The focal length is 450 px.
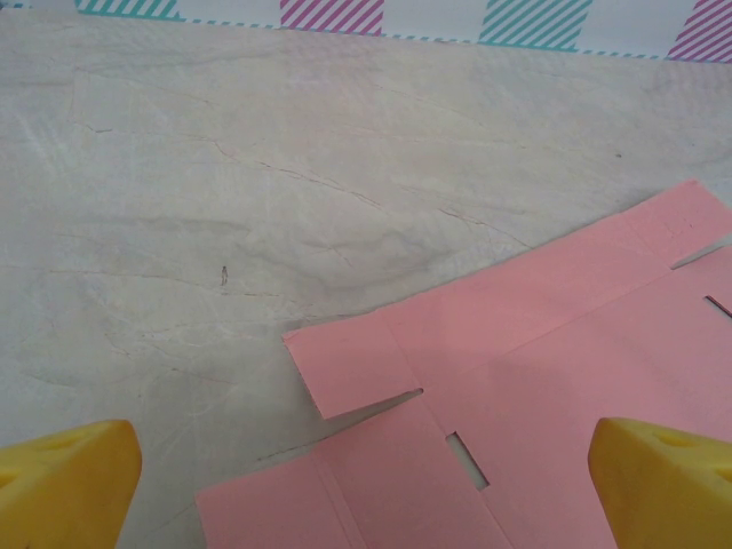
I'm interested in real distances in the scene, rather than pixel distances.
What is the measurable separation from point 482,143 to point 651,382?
16.4 centimetres

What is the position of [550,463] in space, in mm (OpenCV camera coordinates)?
(66, 65, 155)

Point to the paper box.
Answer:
[549,378]

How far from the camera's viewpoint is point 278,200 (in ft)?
0.76

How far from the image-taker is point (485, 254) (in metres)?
0.22

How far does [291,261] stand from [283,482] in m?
0.10

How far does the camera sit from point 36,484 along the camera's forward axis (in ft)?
0.22

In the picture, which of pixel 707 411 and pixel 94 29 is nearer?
pixel 707 411

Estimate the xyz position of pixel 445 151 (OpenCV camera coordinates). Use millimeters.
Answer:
(52, -75, 269)

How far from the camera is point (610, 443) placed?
8.7 centimetres

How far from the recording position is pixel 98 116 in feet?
0.88

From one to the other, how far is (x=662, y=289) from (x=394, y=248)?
12.8 centimetres

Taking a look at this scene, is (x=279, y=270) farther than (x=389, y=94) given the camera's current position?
No

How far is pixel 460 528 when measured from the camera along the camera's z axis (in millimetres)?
140

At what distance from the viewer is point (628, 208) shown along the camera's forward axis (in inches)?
9.72

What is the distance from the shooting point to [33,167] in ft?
0.77

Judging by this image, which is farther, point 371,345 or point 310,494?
point 371,345

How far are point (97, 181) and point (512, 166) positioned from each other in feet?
0.75
